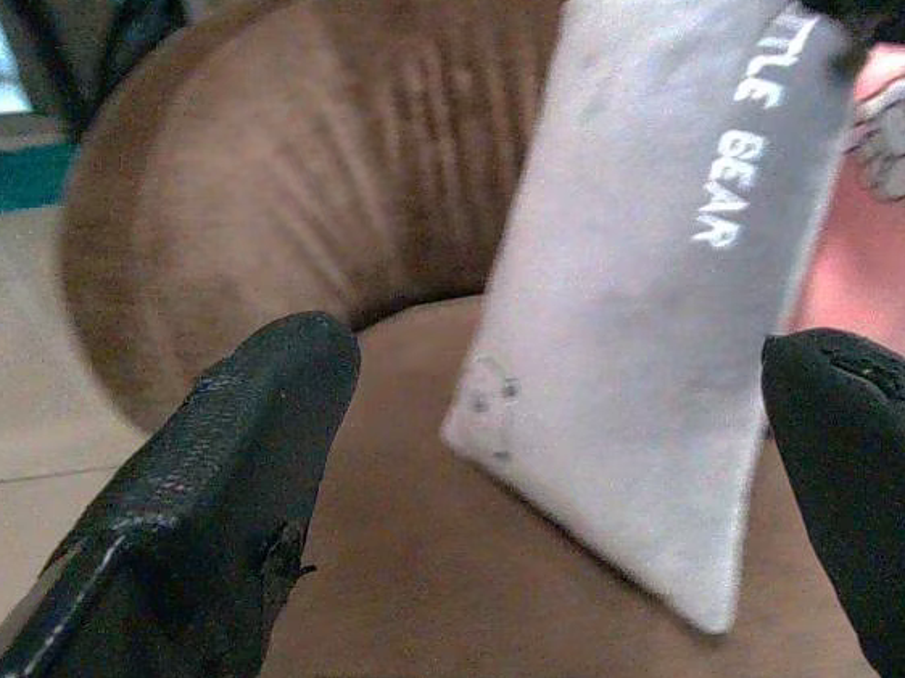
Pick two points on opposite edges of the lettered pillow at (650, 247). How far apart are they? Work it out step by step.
Real size ≈ 21.2 cm
Opposite edges: (510, 214), (800, 283)
Size in pixels = √((800 - 510)² + (283 - 214)²) = 298 px
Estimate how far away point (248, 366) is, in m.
0.08
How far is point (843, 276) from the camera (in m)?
0.49
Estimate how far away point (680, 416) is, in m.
0.42
